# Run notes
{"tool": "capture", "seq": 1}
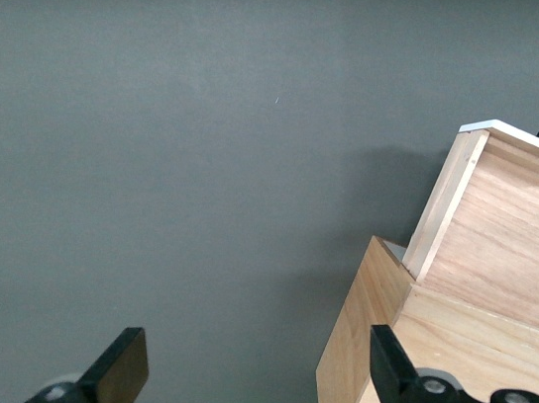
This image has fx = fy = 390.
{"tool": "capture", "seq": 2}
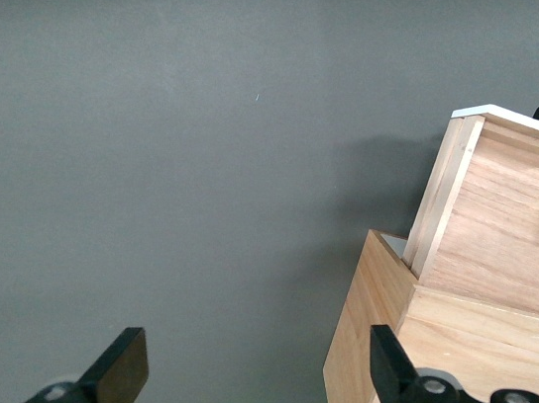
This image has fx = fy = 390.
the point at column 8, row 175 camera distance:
22.8 inches
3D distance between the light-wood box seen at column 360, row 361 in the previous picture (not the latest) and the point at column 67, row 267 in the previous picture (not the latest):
19.3 inches
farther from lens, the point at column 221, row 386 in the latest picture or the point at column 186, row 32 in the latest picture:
The point at column 221, row 386 in the latest picture
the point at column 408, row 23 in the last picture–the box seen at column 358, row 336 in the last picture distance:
16.7 inches
